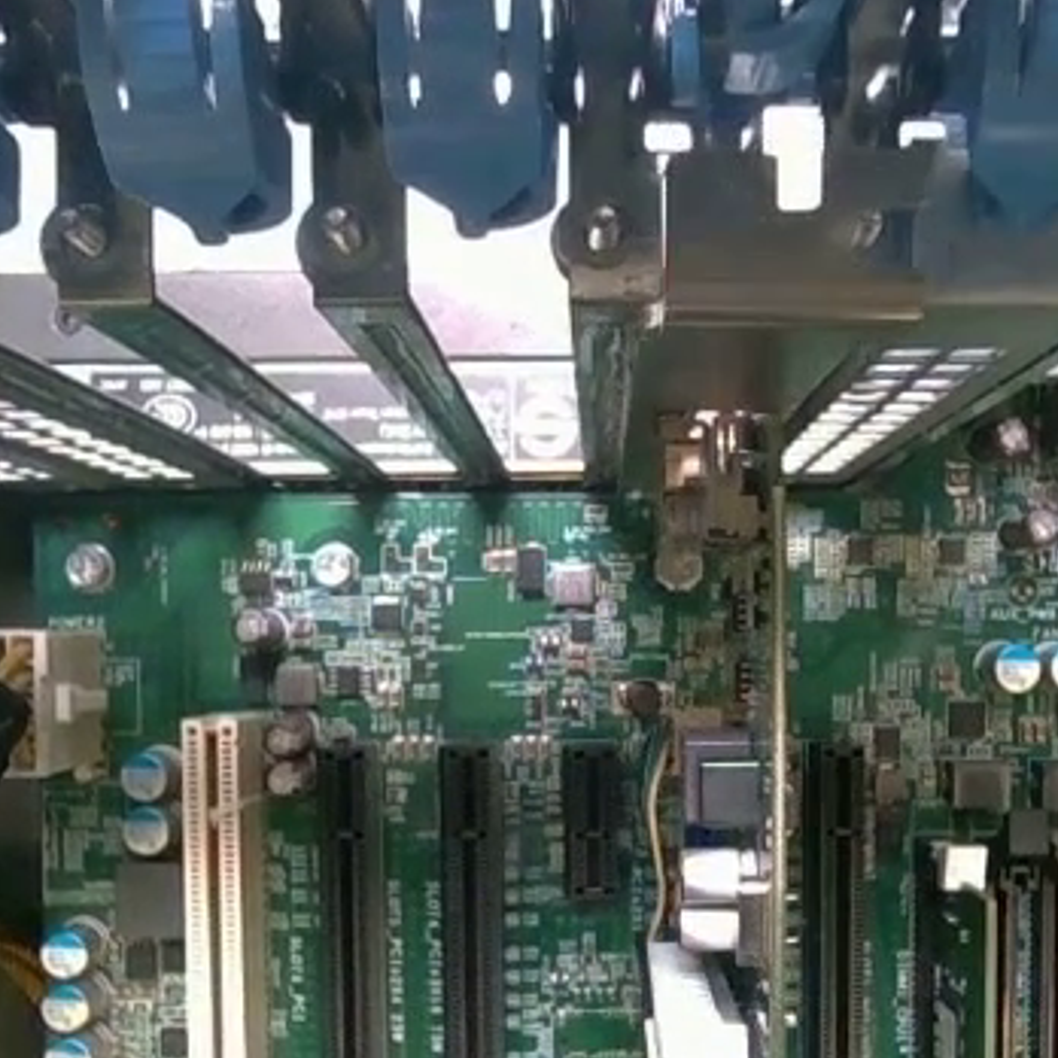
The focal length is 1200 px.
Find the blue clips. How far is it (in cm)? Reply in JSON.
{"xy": [399, 77], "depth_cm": 7.9}
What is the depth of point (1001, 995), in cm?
20.6
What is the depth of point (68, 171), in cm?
9.1
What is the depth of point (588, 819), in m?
0.202
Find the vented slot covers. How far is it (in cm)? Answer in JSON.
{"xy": [913, 408], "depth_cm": 13.9}
